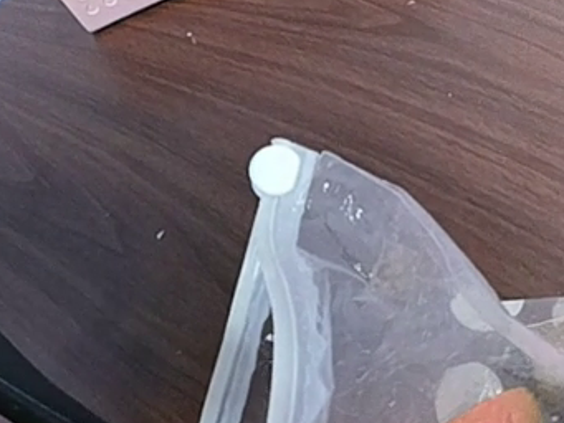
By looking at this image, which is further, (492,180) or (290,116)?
(290,116)

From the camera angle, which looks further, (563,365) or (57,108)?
(57,108)

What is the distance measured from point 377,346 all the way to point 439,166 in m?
0.095

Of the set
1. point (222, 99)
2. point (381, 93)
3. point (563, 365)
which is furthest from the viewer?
point (222, 99)

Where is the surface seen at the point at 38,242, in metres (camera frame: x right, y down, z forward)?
(-0.138, 0.015, 0.299)

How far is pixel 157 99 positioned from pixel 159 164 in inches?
2.01

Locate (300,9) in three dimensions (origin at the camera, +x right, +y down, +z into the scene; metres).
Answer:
(0.013, -0.128, 0.340)

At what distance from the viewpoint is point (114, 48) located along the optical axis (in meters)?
0.374

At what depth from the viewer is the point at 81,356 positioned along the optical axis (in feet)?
0.828

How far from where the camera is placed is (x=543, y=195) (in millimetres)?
233

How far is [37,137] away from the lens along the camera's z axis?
0.349 metres

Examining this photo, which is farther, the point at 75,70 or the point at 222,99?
the point at 75,70

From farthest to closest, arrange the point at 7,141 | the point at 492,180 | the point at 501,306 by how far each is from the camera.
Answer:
the point at 7,141 → the point at 492,180 → the point at 501,306

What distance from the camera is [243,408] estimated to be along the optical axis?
221 mm

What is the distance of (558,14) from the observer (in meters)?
0.286

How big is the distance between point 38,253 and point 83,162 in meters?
0.062

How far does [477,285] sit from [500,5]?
0.181 metres

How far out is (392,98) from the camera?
28.2cm

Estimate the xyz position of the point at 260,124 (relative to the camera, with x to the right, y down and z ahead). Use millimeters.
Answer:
(-11, -46, 297)

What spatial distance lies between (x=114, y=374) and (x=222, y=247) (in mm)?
78

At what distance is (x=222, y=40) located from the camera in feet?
1.127

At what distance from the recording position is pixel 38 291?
0.921 ft

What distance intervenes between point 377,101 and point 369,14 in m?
0.072
